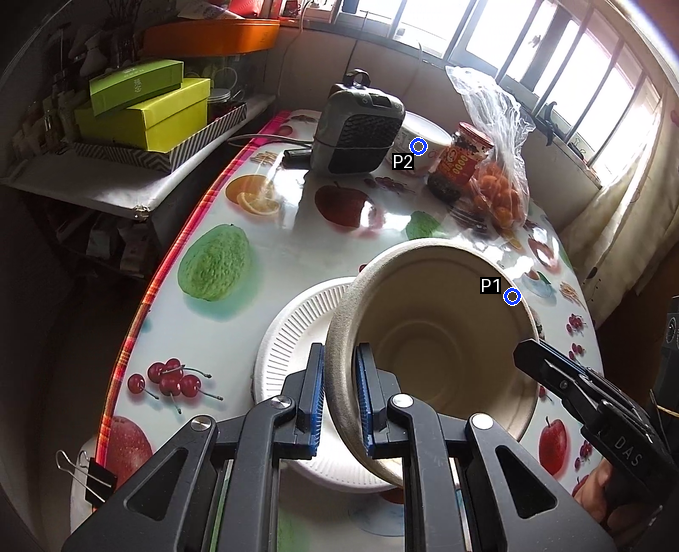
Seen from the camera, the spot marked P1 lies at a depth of 136 mm.
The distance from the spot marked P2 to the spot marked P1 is 330 mm.
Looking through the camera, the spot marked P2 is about 369 mm away.
